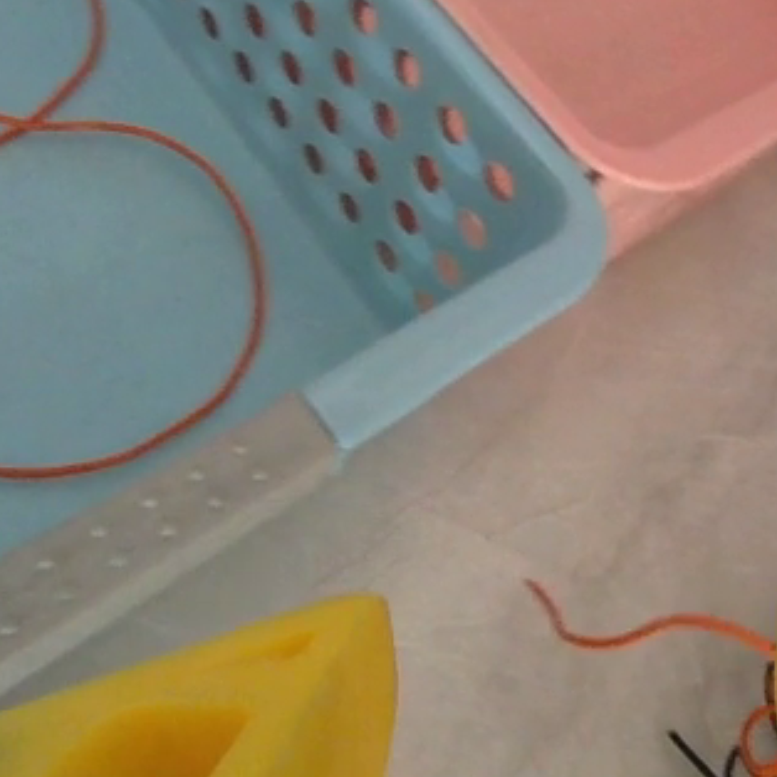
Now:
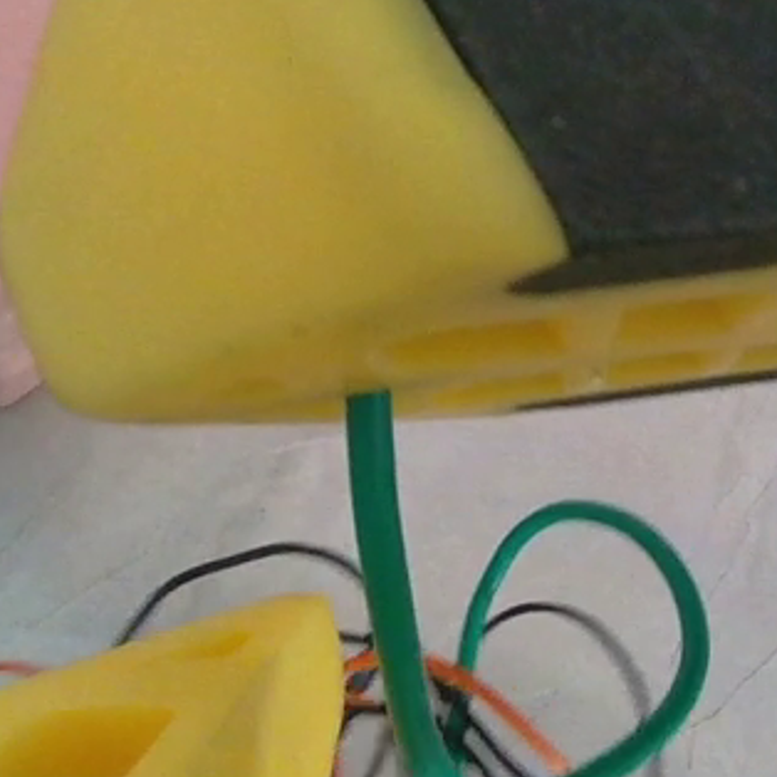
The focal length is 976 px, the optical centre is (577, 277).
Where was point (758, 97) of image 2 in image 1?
out of view
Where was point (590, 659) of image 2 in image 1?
out of view
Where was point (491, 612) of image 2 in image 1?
out of view
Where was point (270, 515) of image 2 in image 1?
[689, 497]
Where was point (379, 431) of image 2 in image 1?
on the gripper
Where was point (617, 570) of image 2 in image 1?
out of view
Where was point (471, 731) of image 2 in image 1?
out of view
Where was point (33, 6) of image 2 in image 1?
out of view
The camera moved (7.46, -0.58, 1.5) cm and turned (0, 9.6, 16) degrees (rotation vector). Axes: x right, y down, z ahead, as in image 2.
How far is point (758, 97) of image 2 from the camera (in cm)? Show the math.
Same point in image 1: out of view, so can't triangulate
Estimated depth ≈ 4.0 cm
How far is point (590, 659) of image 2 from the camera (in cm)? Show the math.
Same point in image 1: out of view, so can't triangulate
Estimated depth ≈ 23.8 cm
